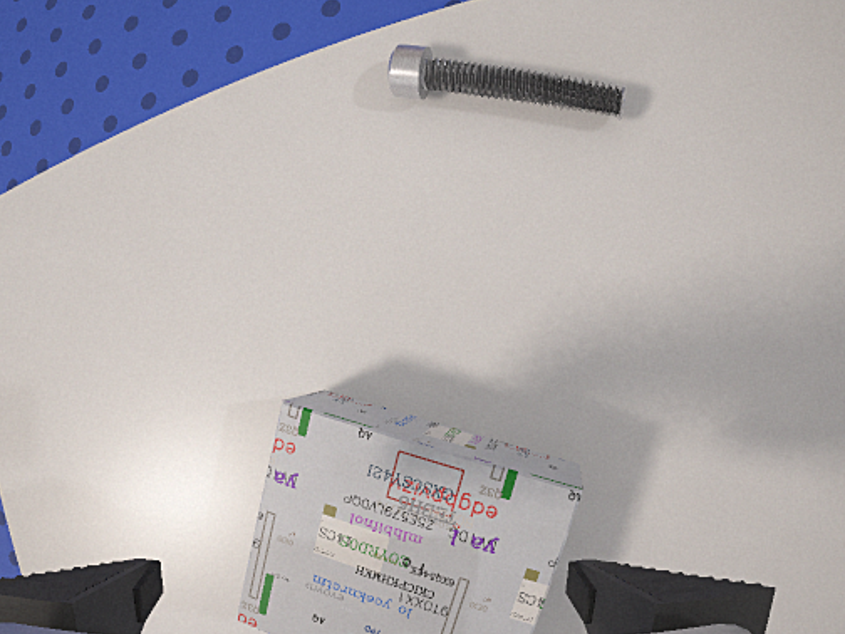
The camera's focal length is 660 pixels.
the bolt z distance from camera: 19.6 cm
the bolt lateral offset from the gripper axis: right by 3.9 cm
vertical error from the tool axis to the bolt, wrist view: up by 13.1 cm
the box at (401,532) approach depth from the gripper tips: 4.4 cm
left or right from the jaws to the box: right
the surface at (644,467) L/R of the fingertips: right
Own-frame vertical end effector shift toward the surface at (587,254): up
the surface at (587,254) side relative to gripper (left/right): right
